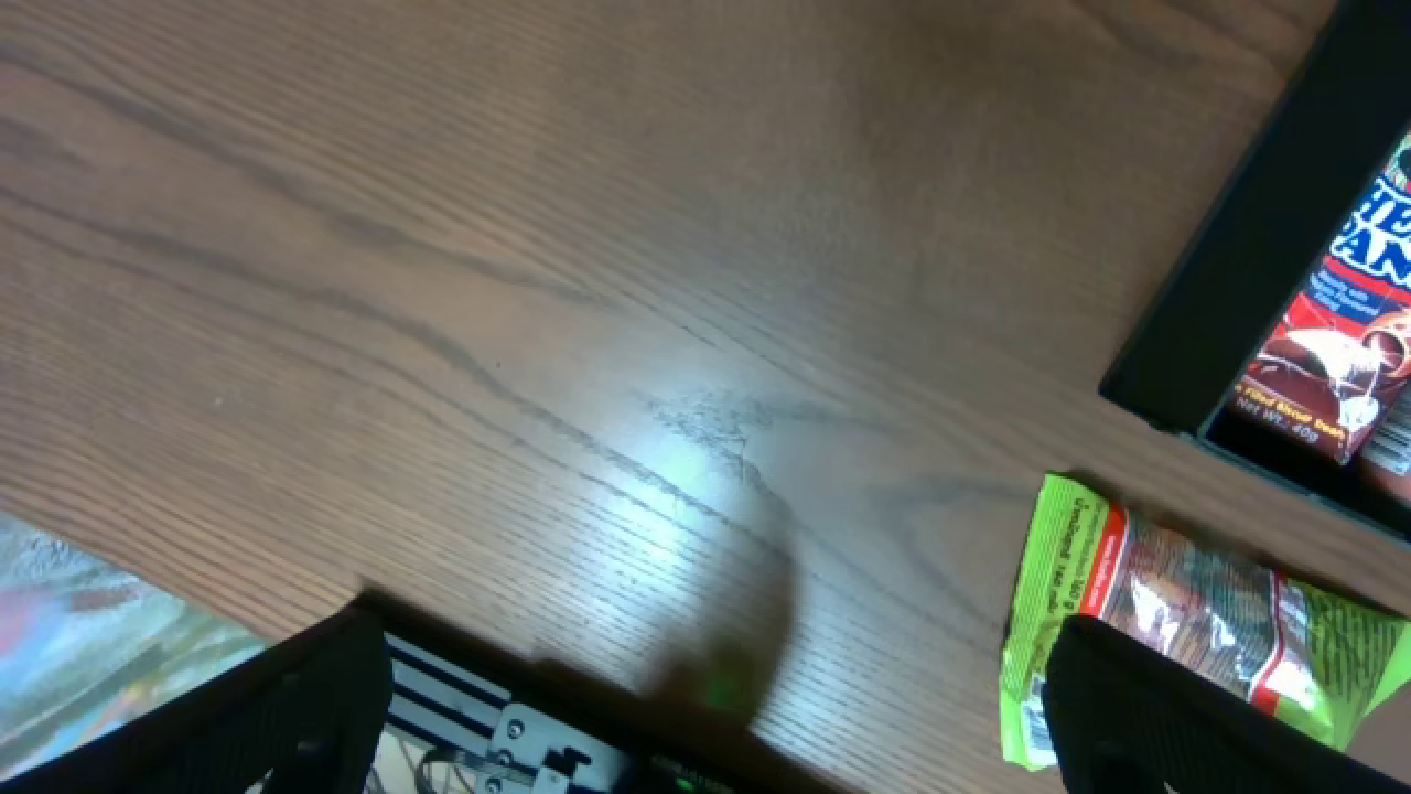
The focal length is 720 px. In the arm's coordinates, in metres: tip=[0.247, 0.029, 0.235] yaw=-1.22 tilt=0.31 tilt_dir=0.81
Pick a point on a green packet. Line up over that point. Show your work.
Green packet: at (1301, 649)
Where the gripper would land: (781, 376)
Offset right in the image ≈ 0.218 m
Offset up in the image ≈ -0.101 m
Image right, in the arm's axes = (cos(yaw), sin(yaw)) = (cos(-1.22), sin(-1.22)) = (0.344, -0.939)
Image up, in the arm's axes = (-sin(yaw), cos(yaw)) = (0.939, 0.344)
Move = offset right × image right + offset up × image up = 0.218 × (0.344, -0.939) + (-0.101) × (0.939, 0.344) = (-0.020, -0.239) m
Target = tip + move = (0.247, 0.029) + (-0.020, -0.239) = (0.227, -0.210) m
Length of the move = √((-0.020)² + (-0.239)²) = 0.240 m
Lined up to begin with (within 0.02 m)? 0.240 ≥ 0.02, so no
